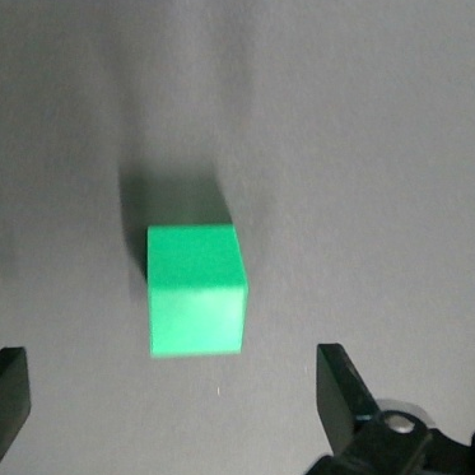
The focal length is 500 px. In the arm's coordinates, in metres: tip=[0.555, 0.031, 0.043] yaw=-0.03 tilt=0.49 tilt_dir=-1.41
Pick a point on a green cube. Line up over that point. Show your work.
Green cube: pixel (196, 275)
Going straight down, the gripper lands at: (171, 336)
Offset right in the image ≈ 0.011 m
Offset up in the image ≈ 0.022 m
Image right, in the arm's axes = (cos(yaw), sin(yaw)) = (cos(-0.03), sin(-0.03)) = (1.000, -0.030)
Image up, in the arm's axes = (-sin(yaw), cos(yaw)) = (0.030, 1.000)
Move = offset right × image right + offset up × image up = 0.011 × (1.000, -0.030) + 0.022 × (0.030, 1.000) = (0.012, 0.022) m
New position = tip + move = (0.555, 0.031) + (0.012, 0.022) = (0.567, 0.053) m
Distance to move = √(0.012² + 0.022²) = 0.025 m
Lined up to begin with (within 0.02 m)? 0.025 ≥ 0.02, so no
